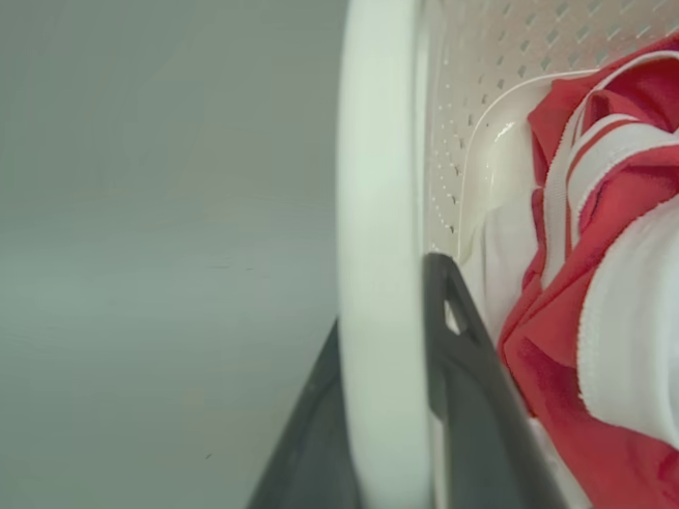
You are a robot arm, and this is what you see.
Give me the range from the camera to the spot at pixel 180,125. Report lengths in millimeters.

407 mm

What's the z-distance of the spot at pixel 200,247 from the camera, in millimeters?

384 mm

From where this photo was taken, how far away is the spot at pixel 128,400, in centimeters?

33.7 cm

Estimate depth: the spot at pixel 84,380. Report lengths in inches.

13.9 in

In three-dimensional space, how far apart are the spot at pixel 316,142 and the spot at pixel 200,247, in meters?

0.116 m

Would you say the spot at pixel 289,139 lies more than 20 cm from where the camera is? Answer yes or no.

Yes

